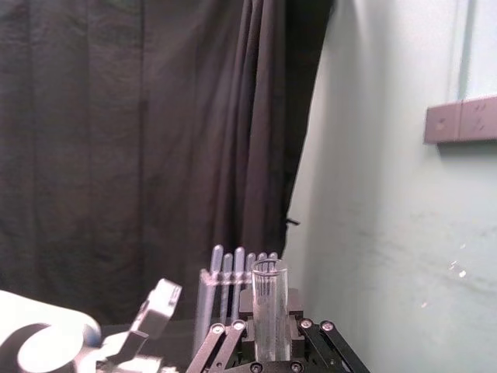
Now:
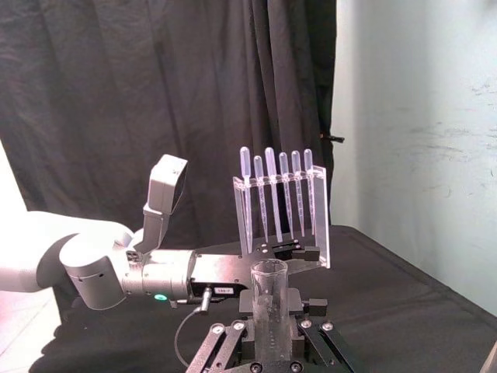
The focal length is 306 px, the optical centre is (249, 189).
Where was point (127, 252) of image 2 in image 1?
[97, 362]
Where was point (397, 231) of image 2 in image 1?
[334, 319]
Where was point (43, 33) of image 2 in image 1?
[26, 64]
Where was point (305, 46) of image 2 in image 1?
[281, 143]
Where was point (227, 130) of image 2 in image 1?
[192, 195]
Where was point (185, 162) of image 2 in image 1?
[179, 288]
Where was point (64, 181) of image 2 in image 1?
[3, 212]
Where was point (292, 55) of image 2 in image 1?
[268, 149]
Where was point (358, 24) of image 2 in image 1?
[325, 127]
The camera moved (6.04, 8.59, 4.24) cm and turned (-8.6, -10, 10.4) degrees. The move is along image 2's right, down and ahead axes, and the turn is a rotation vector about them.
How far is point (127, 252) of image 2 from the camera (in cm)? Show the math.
Same point in image 1: (97, 362)
Lens distortion: small
With the camera's turn undone = (97, 362) rotated by (8.6, 10, -10.4) degrees = (192, 315)
Shift in x = 192 - 127 = 65 px
Pixels from centre = 192 - 249 = -57 px
Depth = (focal length * move right - pixels from centre * move ahead) / shift = (306 * 6.04 - (-57) * 4.24) / 65 = (1848.24 - (-241.68)) / 65 = 2089.92 / 65 = 32.2 cm
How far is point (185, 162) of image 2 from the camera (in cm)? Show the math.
Same point in image 1: (179, 288)
Lens distortion: small
With the camera's turn undone = (179, 288) rotated by (8.6, 10, -10.4) degrees = (249, 244)
Shift in y = 244 - 162 = 82 px
Pixels from centre = 244 - 189 = 55 px
Depth = (focal length * move down - pixels from centre * move ahead) / shift = (306 * 8.59 - 55 * 4.24) / 82 = (2628.54 - 233.2) / 82 = 2395.34 / 82 = 29.2 cm
